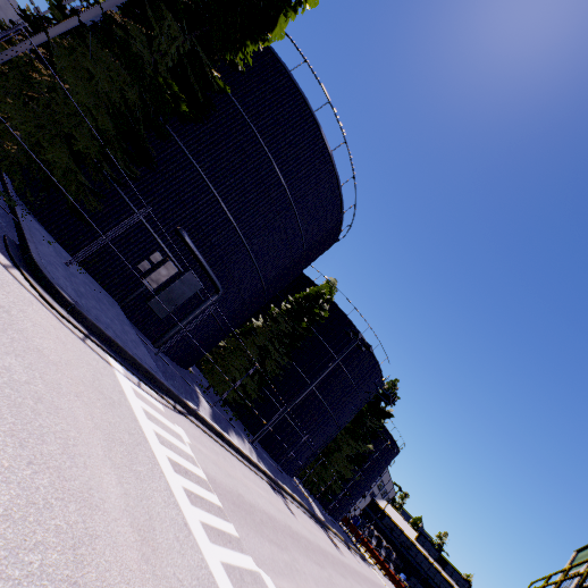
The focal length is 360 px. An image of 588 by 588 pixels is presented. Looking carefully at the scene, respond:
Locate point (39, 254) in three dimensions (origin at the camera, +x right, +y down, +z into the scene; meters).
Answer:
(-6.02, -0.95, 8.16)

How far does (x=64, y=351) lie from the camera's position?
6201 mm

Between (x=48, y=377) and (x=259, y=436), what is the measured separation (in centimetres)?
2046

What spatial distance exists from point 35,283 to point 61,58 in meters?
6.08

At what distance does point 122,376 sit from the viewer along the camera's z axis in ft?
27.5

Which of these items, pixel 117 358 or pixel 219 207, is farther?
pixel 219 207

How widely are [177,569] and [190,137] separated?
1420cm

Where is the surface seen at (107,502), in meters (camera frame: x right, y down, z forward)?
(-2.12, 2.32, 4.15)

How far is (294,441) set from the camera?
30.9m

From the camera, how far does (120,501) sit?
14.6ft

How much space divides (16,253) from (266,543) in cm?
891

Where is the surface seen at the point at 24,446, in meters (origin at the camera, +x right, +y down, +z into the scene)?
(-2.63, 1.47, 3.50)

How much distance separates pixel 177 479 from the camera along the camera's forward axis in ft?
22.3

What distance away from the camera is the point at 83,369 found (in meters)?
6.42

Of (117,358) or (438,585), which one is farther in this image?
(438,585)

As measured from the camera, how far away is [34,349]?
5202 mm

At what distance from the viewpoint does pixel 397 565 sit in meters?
74.3

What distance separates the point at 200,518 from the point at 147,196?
11.6 m

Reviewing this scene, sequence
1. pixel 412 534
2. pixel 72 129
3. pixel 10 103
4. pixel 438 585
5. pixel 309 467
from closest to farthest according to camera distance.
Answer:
1. pixel 10 103
2. pixel 72 129
3. pixel 309 467
4. pixel 438 585
5. pixel 412 534

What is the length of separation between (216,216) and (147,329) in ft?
19.0

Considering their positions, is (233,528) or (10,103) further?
(10,103)

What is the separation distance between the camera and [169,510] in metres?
5.53

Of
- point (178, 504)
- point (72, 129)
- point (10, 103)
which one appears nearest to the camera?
point (178, 504)
